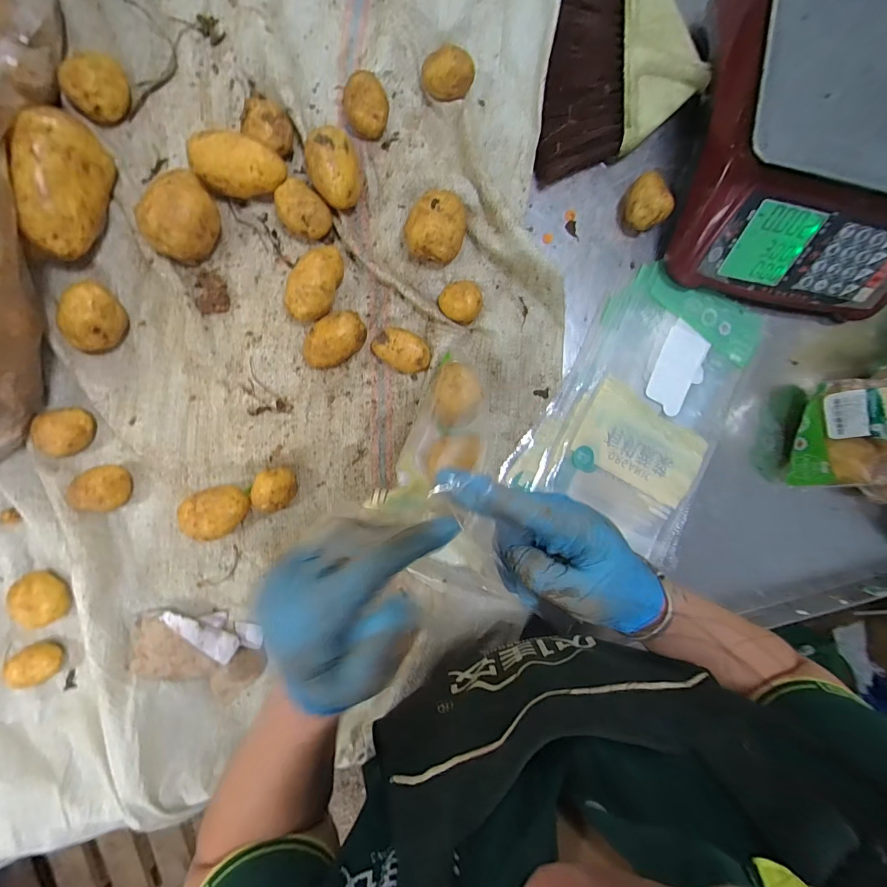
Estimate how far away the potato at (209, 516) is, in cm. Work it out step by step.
Endpoints: (177, 510), (250, 510)
True size: about 8.2 cm
Size in pixels = 250 - 177 = 73 px
Focal length: about 400 px
Distance from the camera = focal length * true size / size in pixels = 400 * 8.2 / 73 = 44.9 cm
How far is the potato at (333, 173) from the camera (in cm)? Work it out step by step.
Endpoints: (320, 127), (348, 211)
True size: about 9.7 cm
Size in pixels = sqrt((348 - 320)^2 + (211 - 127)^2) = 89 px
Distance from the camera = focal length * true size / size in pixels = 400 * 9.7 / 89 = 43.6 cm
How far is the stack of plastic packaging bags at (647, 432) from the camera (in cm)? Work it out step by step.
Endpoints: (758, 313), (630, 545)
True size: about 34.9 cm
Size in pixels = sqrt((758 - 630)^2 + (545 - 313)^2) = 265 px
Distance from the camera = focal length * true size / size in pixels = 400 * 34.9 / 265 = 52.7 cm
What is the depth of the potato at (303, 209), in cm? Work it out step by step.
Endpoints: (277, 187), (325, 237)
True size: about 7.8 cm
Size in pixels = sqrt((325 - 277)^2 + (237 - 187)^2) = 69 px
Distance from the camera = focal length * true size / size in pixels = 400 * 7.8 / 69 = 45.2 cm
